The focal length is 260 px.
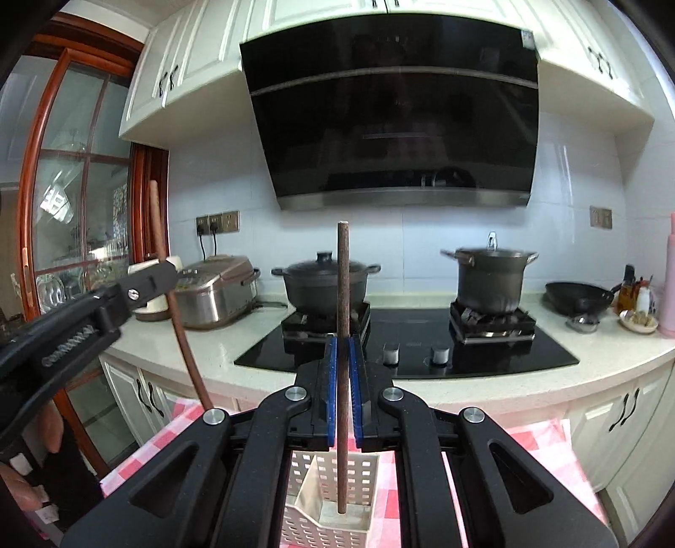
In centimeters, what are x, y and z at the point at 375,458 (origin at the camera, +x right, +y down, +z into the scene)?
(3.7, 18.6, 22.2)

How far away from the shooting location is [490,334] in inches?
22.13

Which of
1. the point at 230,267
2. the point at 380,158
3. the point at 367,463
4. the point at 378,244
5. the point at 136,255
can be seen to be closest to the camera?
the point at 367,463

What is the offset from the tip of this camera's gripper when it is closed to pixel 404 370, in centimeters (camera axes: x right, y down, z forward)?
(13.1, 14.9, 36.6)

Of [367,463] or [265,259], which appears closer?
[367,463]

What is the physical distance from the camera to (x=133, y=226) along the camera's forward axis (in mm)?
1018

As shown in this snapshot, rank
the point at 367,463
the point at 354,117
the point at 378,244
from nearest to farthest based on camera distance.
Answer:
the point at 367,463 < the point at 354,117 < the point at 378,244

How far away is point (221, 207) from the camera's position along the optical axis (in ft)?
3.51

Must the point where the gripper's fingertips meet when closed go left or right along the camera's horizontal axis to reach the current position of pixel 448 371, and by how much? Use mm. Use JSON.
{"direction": "right", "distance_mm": 218}

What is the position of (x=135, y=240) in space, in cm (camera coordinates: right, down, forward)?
(-105.4, -20.0, 103.8)

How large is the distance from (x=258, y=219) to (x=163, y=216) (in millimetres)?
603

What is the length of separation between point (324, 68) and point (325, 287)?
2.050ft

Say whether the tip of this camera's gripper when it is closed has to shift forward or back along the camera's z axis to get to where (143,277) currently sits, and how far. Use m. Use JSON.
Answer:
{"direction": "back", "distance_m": 0.019}

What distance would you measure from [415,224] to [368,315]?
39.4 centimetres

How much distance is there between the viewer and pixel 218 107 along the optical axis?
2.561 ft

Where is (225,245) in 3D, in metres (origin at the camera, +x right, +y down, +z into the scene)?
(-0.516, -0.150, 1.097)

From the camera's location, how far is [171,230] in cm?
116.4

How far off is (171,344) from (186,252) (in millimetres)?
665

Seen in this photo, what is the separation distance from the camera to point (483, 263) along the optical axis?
0.56 metres

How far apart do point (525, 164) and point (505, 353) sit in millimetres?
605

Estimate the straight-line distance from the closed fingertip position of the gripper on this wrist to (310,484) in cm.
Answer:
20.4

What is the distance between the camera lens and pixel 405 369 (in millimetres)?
495

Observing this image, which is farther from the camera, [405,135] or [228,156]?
[228,156]

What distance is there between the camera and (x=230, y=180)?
3.396ft

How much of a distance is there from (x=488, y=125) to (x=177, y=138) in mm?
1327

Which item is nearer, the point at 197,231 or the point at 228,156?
the point at 228,156

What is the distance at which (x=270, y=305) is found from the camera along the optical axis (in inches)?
39.51
